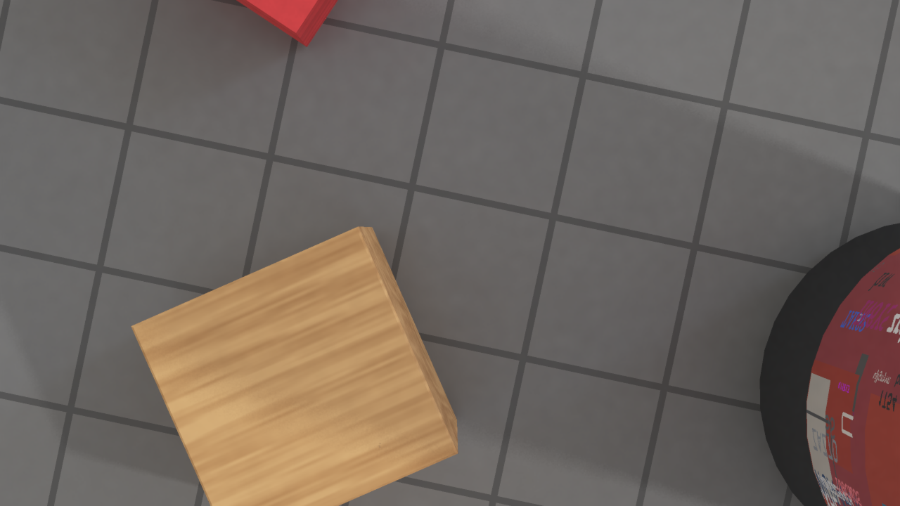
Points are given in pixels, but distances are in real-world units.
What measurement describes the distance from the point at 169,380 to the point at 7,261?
0.068 metres

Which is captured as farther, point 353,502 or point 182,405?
point 353,502

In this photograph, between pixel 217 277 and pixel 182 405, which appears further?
pixel 217 277

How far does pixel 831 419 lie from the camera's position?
0.245 m

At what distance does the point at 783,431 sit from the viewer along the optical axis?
28.2 centimetres

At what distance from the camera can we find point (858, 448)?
9.01 inches

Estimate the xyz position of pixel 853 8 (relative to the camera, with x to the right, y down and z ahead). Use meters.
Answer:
(0.089, -0.054, 0.301)

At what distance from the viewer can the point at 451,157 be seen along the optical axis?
30.1 centimetres

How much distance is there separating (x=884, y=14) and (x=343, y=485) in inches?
6.17

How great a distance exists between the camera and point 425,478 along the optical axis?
0.302 m

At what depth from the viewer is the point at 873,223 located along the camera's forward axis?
30.1 cm

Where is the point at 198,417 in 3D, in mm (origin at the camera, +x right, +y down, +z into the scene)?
(-47, 31, 256)

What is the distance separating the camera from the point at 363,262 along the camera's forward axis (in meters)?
0.255

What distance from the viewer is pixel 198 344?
25.5cm

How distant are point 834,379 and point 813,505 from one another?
0.047m

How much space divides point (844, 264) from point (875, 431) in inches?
2.71

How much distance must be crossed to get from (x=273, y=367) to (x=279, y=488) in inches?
0.90

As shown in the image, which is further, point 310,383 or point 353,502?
point 353,502

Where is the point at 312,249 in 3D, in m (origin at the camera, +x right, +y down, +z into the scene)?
(-0.026, -0.001, 0.255)

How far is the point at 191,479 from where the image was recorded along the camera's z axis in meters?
0.302

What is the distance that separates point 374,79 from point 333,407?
8.1cm
